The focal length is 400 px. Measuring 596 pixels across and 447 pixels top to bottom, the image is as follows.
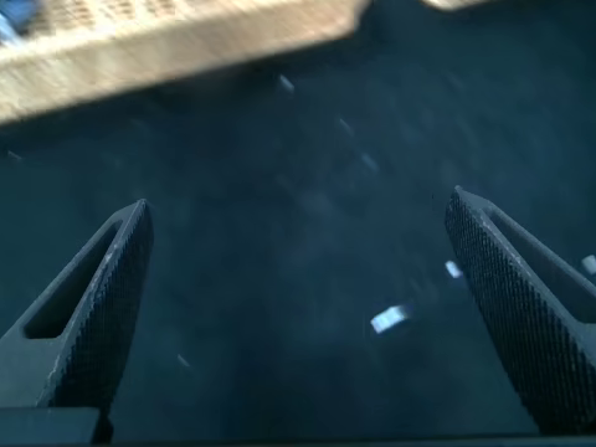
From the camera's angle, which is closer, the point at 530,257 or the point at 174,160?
the point at 530,257

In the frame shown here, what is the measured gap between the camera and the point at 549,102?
399mm

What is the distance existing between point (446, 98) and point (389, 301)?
0.188 m

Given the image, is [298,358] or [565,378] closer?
[565,378]

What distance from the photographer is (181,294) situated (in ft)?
0.879

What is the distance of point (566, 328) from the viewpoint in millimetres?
77

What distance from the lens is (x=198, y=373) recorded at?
0.857 feet

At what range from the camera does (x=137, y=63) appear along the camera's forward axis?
0.844 feet

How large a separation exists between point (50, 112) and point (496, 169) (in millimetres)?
362

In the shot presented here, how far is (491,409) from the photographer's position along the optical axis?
1.049 feet

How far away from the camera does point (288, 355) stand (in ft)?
0.925

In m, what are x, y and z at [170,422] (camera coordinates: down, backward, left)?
(0.128, -0.251, 0.082)

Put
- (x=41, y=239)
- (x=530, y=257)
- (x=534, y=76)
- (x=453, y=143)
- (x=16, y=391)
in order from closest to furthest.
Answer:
(x=16, y=391) < (x=530, y=257) < (x=41, y=239) < (x=453, y=143) < (x=534, y=76)

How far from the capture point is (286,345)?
0.283 metres

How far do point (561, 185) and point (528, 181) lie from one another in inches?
1.48

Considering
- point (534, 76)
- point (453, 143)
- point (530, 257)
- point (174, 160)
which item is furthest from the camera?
point (534, 76)

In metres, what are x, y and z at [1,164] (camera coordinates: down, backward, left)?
(-0.039, -0.249, 0.196)

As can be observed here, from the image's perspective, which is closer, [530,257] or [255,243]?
[530,257]

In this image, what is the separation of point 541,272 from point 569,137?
0.379 metres

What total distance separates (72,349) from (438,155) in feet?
1.096

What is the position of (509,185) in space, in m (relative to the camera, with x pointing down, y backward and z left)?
(-0.033, -0.368, -0.186)

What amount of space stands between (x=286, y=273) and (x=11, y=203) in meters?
0.191

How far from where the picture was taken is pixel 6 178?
0.815 feet
